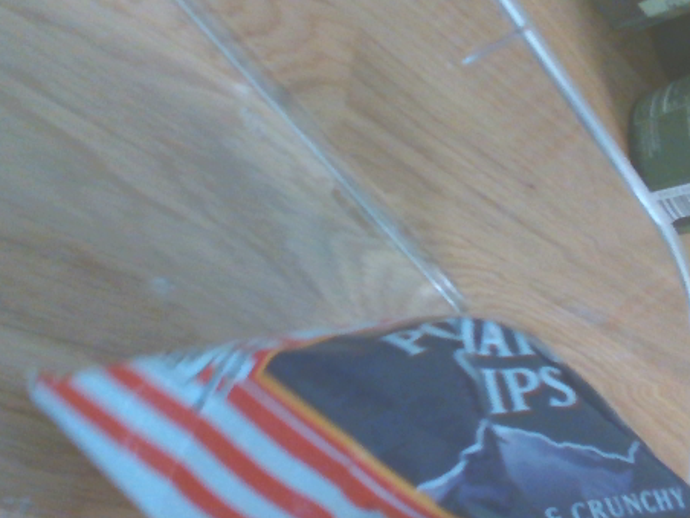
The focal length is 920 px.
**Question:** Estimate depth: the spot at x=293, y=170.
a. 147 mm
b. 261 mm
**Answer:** b

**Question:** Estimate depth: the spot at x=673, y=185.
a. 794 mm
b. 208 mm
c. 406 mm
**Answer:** c

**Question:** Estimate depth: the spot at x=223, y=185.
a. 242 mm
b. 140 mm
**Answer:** a

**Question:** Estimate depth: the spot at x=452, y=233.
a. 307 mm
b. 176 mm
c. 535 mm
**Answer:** a

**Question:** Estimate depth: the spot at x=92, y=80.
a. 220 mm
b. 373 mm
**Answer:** a

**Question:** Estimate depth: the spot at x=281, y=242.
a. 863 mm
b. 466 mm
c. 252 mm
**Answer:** c

